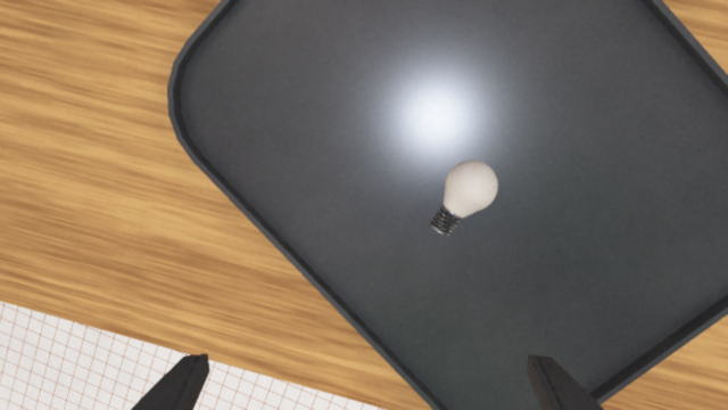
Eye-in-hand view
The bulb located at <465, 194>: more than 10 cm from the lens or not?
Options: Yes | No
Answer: Yes
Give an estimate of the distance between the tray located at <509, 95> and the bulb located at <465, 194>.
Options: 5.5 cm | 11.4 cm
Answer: 5.5 cm
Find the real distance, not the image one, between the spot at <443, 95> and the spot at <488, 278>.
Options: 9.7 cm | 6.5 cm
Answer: 9.7 cm
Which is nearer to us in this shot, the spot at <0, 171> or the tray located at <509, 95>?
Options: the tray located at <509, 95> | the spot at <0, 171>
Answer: the tray located at <509, 95>
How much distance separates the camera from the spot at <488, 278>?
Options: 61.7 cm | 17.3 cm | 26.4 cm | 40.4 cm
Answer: 26.4 cm
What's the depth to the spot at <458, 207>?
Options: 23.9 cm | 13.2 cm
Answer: 23.9 cm
